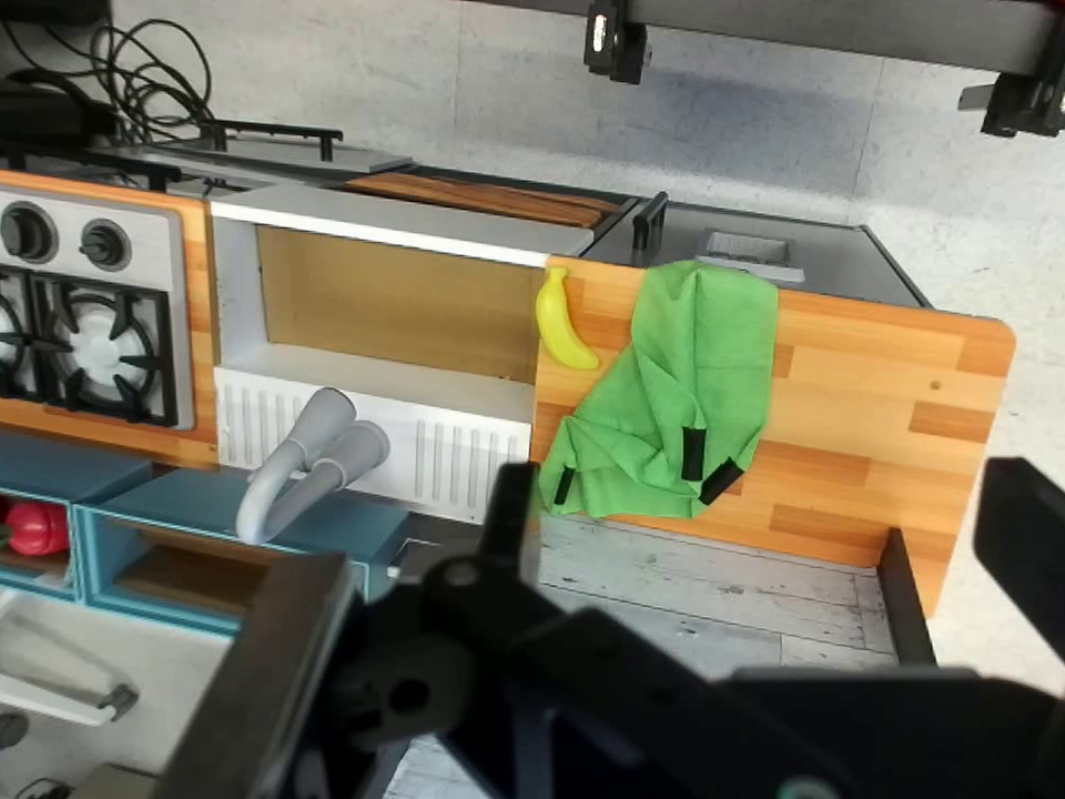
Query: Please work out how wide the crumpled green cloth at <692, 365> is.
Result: 14.4 centimeters.
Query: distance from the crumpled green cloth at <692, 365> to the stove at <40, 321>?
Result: 69.1 centimeters.
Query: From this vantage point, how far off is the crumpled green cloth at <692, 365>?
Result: 68.2 centimeters.
